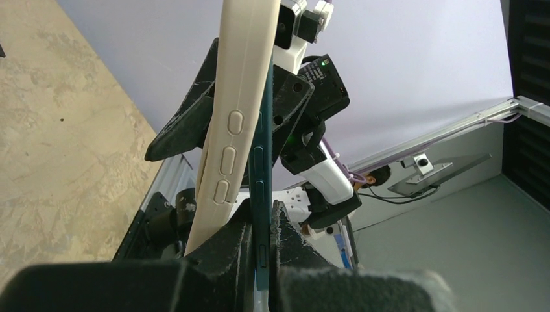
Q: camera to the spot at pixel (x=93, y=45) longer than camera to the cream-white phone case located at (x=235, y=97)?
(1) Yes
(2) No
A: (1)
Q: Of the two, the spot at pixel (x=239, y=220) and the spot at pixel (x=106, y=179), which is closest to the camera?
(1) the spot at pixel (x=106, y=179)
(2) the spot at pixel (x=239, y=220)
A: (2)
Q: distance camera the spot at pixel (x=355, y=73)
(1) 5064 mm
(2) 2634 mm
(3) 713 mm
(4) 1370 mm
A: (3)
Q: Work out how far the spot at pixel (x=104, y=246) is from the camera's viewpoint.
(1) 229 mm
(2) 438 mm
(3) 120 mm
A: (2)
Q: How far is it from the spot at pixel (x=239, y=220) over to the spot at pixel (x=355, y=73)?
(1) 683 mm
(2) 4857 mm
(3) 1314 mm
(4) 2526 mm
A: (1)
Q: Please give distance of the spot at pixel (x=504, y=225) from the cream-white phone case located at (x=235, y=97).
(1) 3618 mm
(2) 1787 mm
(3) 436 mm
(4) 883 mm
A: (1)
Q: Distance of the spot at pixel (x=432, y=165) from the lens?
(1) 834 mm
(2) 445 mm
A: (1)
